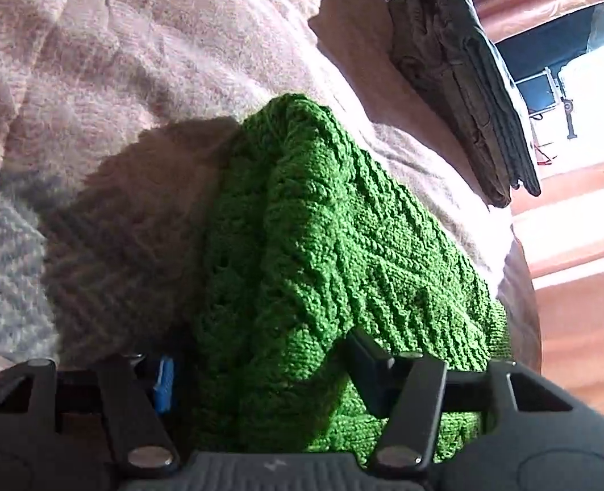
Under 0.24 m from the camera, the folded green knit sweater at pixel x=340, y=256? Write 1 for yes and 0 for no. 1
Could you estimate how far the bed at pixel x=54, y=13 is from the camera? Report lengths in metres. 0.128 m.
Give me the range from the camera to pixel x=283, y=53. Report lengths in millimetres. 253 mm.
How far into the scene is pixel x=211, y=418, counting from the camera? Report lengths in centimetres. 12.2 cm.
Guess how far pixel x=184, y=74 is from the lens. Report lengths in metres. 0.175 m.
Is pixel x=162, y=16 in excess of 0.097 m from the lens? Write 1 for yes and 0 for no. 1
